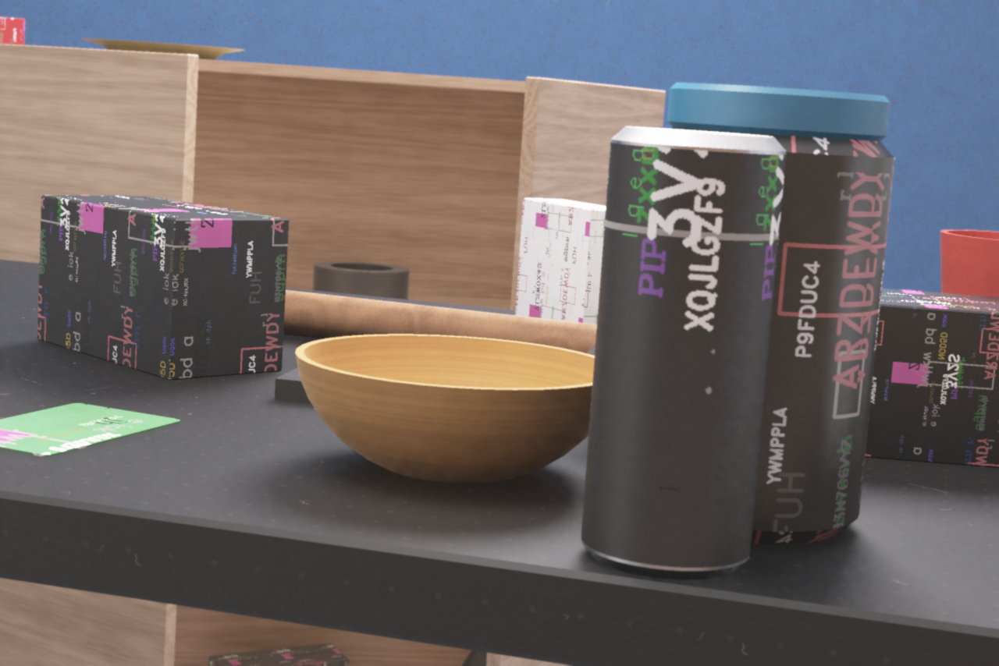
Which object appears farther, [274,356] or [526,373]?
[274,356]

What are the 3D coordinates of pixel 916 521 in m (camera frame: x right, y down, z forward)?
(0.150, 0.068, 0.592)

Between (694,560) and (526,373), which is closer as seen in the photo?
(694,560)

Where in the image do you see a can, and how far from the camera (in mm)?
(681, 350), 484 mm

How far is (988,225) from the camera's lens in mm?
3763

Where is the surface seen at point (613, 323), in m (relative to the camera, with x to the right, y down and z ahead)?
(0.034, -0.003, 0.495)

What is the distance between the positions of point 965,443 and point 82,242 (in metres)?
0.434

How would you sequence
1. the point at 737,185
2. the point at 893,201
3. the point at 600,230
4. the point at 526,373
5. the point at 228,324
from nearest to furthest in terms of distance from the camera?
the point at 737,185 → the point at 526,373 → the point at 228,324 → the point at 600,230 → the point at 893,201

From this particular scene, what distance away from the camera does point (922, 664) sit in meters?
0.475

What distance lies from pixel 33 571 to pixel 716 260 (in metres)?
0.249

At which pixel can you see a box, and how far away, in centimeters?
(163, 285), 76.9 centimeters

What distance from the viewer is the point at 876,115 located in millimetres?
536

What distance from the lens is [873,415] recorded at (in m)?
0.696

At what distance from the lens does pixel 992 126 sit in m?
3.729

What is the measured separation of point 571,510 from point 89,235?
1.151ft

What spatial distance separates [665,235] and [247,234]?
1.151 ft

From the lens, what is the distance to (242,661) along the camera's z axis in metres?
2.085

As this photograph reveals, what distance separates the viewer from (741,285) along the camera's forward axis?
484 millimetres

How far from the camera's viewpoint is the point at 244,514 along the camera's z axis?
1.771ft
